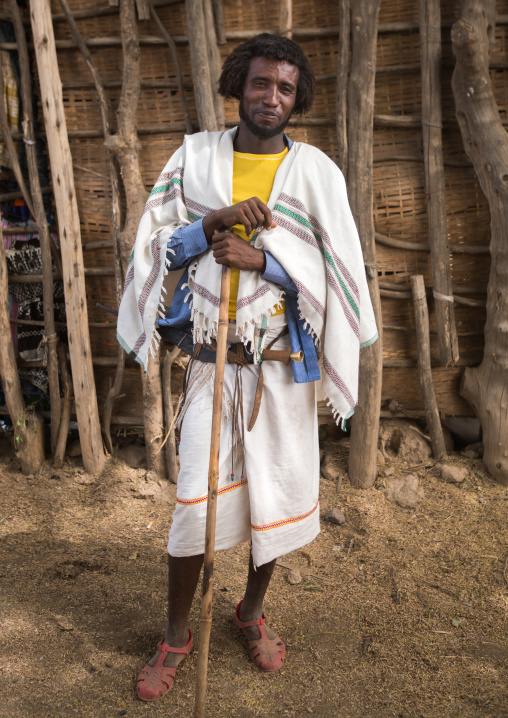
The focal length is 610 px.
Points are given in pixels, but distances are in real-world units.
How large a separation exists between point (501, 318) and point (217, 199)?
80.4 inches

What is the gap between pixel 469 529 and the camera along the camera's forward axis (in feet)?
10.4

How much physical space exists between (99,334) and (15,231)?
2.64 feet

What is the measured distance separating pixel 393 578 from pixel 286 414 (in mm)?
1217

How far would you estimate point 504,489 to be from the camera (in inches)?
134

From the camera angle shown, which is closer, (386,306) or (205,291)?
(205,291)

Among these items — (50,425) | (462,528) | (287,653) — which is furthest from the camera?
(50,425)

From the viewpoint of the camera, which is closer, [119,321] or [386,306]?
[119,321]

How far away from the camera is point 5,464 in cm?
383

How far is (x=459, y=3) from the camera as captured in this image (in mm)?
3273

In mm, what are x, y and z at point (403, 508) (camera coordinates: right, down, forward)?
(827, 827, 3395)

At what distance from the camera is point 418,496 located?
11.2ft

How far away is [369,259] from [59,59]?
84.3 inches

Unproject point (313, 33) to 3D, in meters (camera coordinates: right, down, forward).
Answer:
(0.33, -1.79, 3.37)

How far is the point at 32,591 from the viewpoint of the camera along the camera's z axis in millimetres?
2742

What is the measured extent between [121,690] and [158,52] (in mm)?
3220

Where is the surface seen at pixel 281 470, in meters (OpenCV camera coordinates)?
(0.10, 0.39, 2.15)

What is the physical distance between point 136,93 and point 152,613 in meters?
2.70

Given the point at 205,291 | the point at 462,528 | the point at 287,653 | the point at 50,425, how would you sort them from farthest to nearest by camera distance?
the point at 50,425, the point at 462,528, the point at 287,653, the point at 205,291

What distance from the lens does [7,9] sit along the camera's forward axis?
11.9 ft

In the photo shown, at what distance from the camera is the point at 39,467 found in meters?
3.79

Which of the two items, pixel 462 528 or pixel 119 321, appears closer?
pixel 119 321

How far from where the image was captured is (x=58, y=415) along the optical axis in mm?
3809
